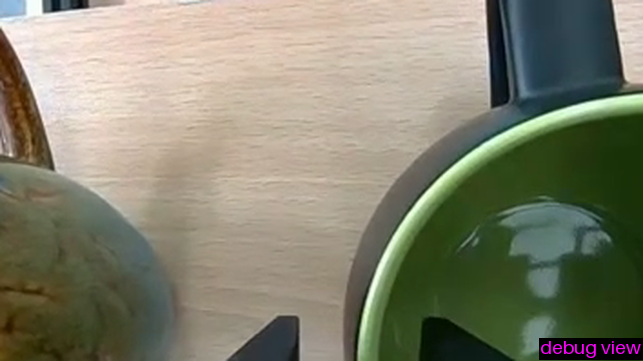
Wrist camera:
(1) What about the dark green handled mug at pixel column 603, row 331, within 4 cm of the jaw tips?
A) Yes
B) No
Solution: B) No
